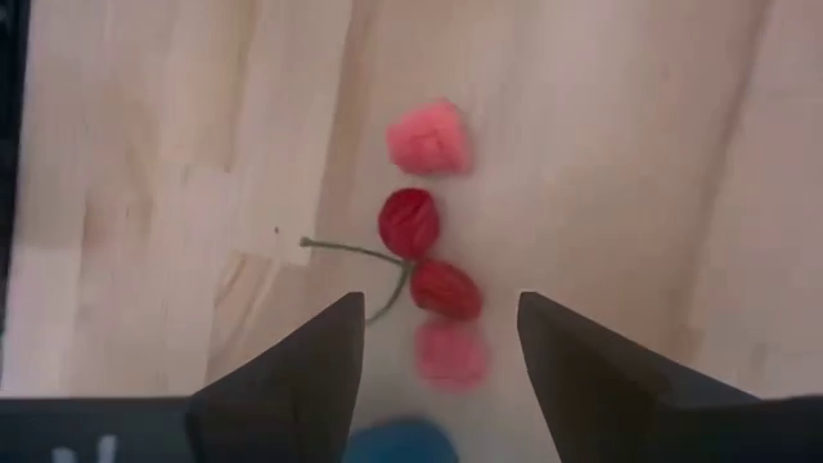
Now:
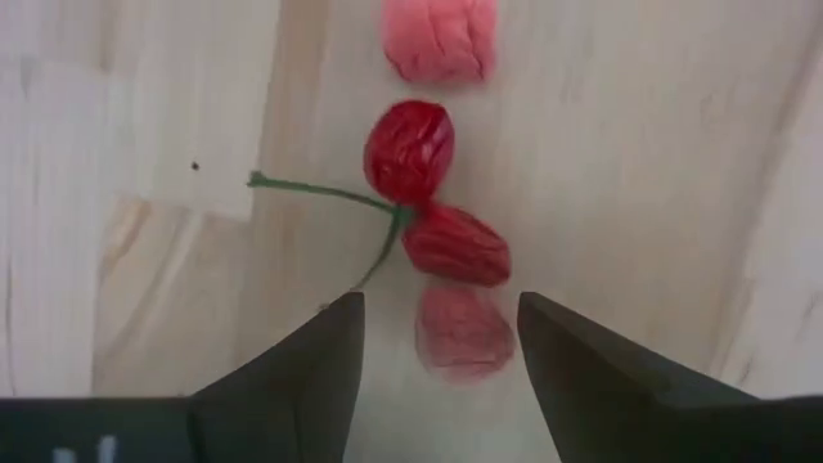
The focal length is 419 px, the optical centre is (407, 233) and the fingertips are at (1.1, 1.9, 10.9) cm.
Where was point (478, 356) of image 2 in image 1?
[456, 373]
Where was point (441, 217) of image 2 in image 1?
[432, 269]
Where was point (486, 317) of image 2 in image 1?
[463, 343]
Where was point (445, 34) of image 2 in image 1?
[422, 147]
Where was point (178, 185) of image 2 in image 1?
[266, 243]
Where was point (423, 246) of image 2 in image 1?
[421, 290]
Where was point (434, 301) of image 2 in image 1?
[427, 330]
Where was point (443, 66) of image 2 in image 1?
[423, 167]
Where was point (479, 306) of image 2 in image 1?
[458, 335]
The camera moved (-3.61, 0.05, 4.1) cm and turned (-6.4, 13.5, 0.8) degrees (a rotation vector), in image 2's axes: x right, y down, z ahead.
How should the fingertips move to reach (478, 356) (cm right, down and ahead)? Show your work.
Same point in image 1: (456, 373)
Lens distortion: small
With the camera's turn undone = (456, 373) rotated by (6.4, -13.5, -0.8) degrees = (358, 322)
Shift in x = 358 - 478 = -120 px
Pixels from centre = 358 - 407 = -49 px
Depth = (focal length × move right - pixels from centre × move ahead) / shift = (419 × (-3.61) - (-49) × 4.1) / (-120) = (-1512.59 - (-200.9)) / (-120) = -1311.69 / (-120) = 10.9 cm
Right of the camera = (x - centre x) × depth / focal length = (478 - 407) × 10.9 / 419 = 1.8 cm
Down from the camera = (y - centre y) × depth / focal length = (356 - 233) × 10.9 / 419 = 3.2 cm
From the fingertips = (right, down, depth) - fingertips = (1.8, 3.2, 10.9) - (1.1, 1.9, 10.9) = (0.7, 1.3, 0.0) cm
Would closing now pinch that exact spot? maybe
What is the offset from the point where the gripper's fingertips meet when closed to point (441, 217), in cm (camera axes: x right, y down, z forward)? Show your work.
Same point in image 1: (432, 269)
Lens distortion: small
With the camera's turn undone = (432, 269) rotated by (6.4, -13.5, -0.8) degrees = (333, 222)
Shift in x = 333 - 441 = -108 px
Pixels from centre = 333 - 407 = -74 px
Depth = (focal length × move right - pixels from centre × move ahead) / shift = (419 × (-3.61) - (-74) × 4.1) / (-108) = (-1512.59 - (-303.4)) / (-108) = -1209.19 / (-108) = 11.2 cm
Right of the camera = (x - centre x) × depth / focal length = (441 - 407) × 11.2 / 419 = 0.9 cm
Down from the camera = (y - centre y) × depth / focal length = (217 - 233) × 11.2 / 419 = -0.4 cm
From the fingertips = (right, down, depth) - fingertips = (0.9, -0.4, 11.2) - (1.1, 1.9, 10.9) = (-0.2, -2.3, 0.3) cm
Would closing now pinch that exact spot? no
